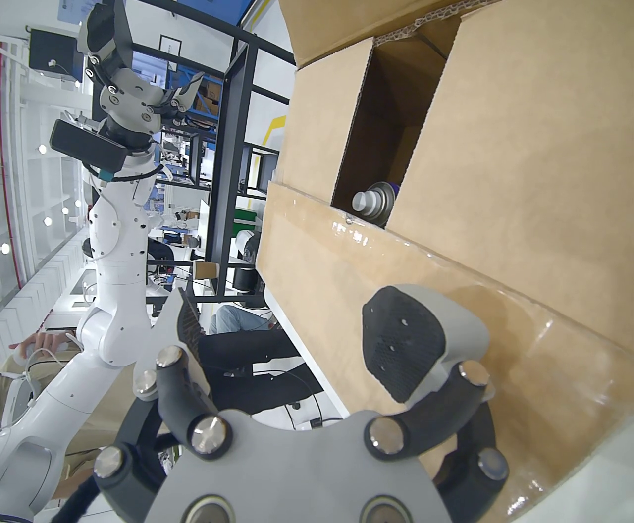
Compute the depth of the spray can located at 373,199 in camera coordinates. roughly 0.200 m
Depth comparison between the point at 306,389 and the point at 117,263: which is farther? the point at 306,389
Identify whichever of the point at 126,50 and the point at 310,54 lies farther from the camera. the point at 126,50
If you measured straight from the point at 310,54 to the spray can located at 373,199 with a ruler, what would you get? roughly 0.154 m
